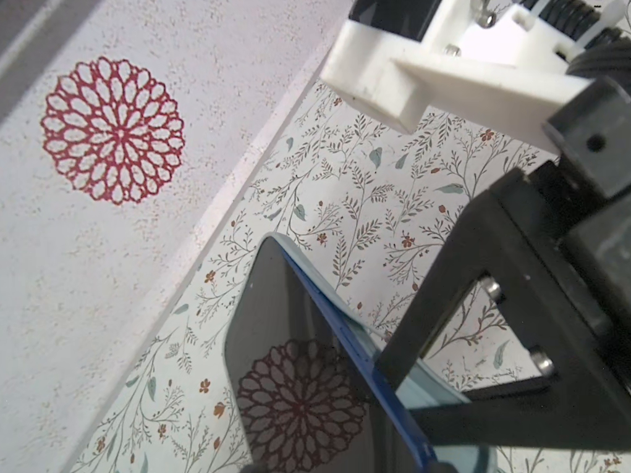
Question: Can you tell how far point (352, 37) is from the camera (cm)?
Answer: It's about 13.4 cm away.

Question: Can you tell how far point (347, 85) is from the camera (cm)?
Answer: It's about 13.6 cm away.

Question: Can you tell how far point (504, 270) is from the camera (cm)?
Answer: It's about 10.2 cm away.

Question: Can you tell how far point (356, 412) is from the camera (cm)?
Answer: It's about 13.9 cm away.

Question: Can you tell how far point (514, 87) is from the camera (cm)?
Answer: It's about 10.3 cm away.

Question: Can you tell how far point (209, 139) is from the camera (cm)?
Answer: It's about 64.3 cm away.

